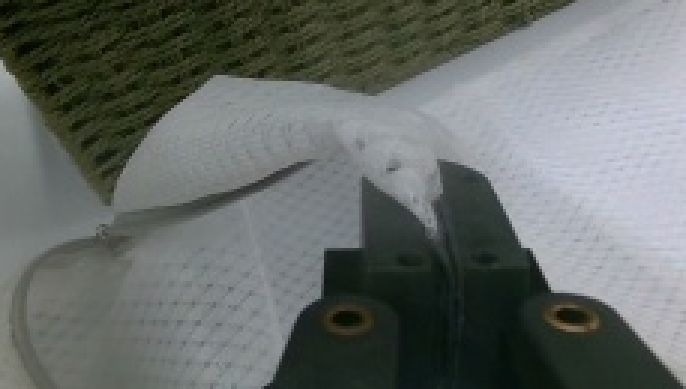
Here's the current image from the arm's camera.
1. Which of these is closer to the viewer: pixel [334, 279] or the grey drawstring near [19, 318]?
pixel [334, 279]
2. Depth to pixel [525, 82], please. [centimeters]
32.2 centimeters
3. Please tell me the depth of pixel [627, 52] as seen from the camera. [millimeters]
320 millimeters
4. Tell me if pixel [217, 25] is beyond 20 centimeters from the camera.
yes
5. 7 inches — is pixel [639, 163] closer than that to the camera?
no
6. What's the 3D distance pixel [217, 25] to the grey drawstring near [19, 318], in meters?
0.151 meters
